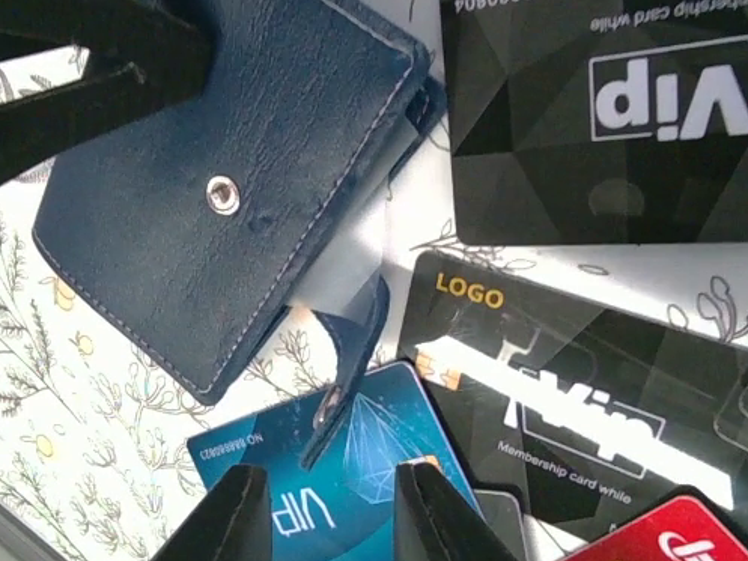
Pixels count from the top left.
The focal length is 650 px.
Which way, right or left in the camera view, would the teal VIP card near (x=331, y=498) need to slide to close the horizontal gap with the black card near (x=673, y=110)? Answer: right
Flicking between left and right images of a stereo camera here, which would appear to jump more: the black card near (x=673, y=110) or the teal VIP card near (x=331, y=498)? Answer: the black card
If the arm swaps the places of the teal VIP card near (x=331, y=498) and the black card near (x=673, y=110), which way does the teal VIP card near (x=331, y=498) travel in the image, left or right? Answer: right
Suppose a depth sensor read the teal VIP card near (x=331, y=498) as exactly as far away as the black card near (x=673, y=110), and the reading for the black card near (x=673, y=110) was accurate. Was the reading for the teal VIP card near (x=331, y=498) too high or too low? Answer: too low
